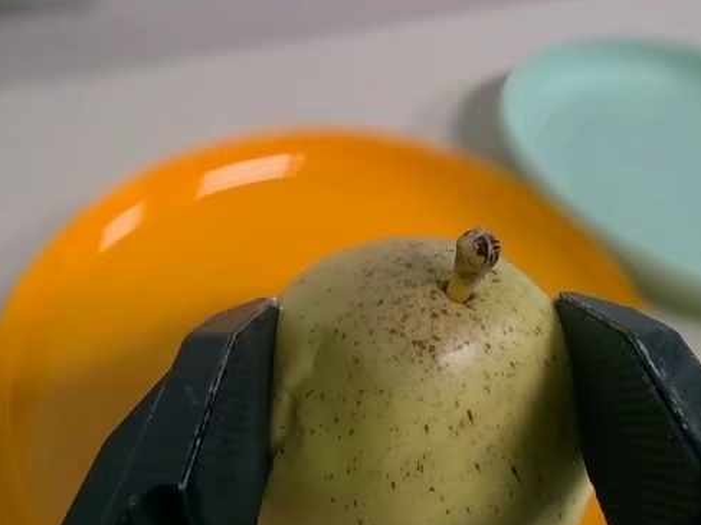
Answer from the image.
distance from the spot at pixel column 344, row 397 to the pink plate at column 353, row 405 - Not in frame
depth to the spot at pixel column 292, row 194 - 0.230 meters
